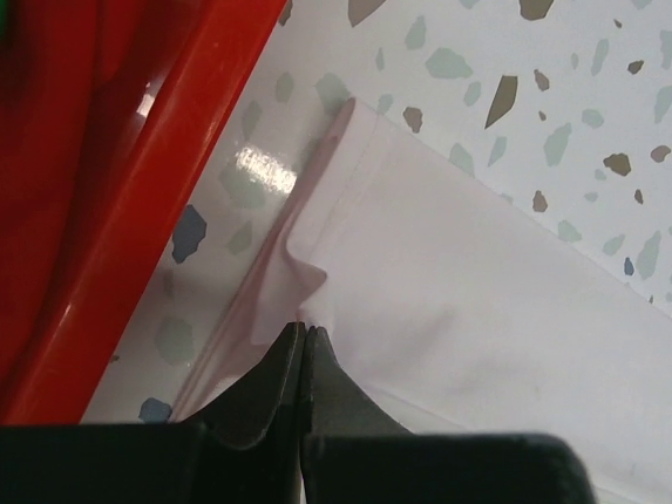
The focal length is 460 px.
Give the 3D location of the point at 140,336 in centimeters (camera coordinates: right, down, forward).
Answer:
(-7.4, 3.2, 17.1)

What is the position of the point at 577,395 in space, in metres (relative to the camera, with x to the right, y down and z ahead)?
(0.132, 0.078, 0.248)

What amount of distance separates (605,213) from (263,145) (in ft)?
0.59

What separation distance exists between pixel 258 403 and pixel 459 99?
164mm

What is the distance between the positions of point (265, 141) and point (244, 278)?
0.177ft

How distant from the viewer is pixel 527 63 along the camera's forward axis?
207 mm

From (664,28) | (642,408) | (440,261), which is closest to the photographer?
(440,261)

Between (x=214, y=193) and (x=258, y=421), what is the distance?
115 millimetres

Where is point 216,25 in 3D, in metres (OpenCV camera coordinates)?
(-0.024, -0.046, 0.093)

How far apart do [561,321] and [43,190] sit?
0.766ft

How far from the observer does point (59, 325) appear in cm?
9.3

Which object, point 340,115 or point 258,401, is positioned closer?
point 258,401

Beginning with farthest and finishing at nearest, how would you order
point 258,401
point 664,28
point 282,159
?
point 664,28 → point 282,159 → point 258,401

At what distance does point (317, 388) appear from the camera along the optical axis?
0.299 feet

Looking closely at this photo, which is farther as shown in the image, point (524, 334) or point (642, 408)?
point (642, 408)

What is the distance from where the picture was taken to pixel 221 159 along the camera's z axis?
171 millimetres

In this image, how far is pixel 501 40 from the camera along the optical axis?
0.20 m

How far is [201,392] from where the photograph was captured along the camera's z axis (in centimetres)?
18.1

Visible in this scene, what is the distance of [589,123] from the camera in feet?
0.73

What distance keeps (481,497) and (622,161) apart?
0.25 metres

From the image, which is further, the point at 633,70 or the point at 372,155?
the point at 633,70

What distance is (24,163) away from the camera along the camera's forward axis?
0.394 feet

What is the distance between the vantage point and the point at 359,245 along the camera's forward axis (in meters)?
0.20
